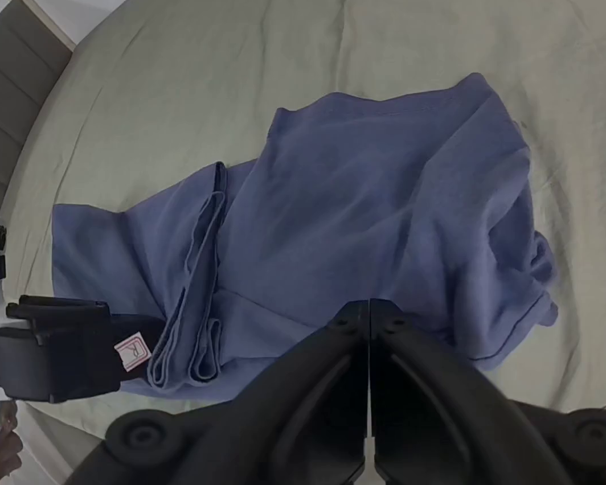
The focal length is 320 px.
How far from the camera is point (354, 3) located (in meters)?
0.263

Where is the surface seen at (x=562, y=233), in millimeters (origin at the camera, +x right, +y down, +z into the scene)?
(140, 2, 139)

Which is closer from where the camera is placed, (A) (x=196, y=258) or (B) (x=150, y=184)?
(A) (x=196, y=258)

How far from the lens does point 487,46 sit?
0.187m

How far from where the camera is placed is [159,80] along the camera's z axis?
382 mm

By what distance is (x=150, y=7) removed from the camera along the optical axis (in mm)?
582

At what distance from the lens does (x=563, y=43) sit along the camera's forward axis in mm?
157

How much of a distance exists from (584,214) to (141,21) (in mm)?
833

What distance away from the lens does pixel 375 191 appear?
0.663 ft

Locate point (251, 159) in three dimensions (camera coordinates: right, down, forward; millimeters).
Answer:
(-42, -64, 252)

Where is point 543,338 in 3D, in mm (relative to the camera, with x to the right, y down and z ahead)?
(118, 57, 133)

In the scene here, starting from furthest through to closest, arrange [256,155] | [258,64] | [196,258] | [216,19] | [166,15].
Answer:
[166,15] > [216,19] > [258,64] > [256,155] > [196,258]

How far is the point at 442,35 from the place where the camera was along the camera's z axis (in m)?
0.208

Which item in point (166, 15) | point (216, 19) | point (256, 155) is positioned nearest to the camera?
point (256, 155)

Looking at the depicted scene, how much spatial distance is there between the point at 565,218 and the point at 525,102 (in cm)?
8.7

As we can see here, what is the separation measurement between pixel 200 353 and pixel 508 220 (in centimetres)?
20.4

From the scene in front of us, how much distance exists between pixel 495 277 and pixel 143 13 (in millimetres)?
860

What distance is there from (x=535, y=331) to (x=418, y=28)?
24.9cm

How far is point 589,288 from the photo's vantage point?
12.5 cm

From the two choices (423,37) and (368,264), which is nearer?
(368,264)

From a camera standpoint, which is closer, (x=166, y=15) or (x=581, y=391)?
(x=581, y=391)

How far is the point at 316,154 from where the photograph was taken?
0.231 meters

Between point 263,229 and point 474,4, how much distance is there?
0.267m
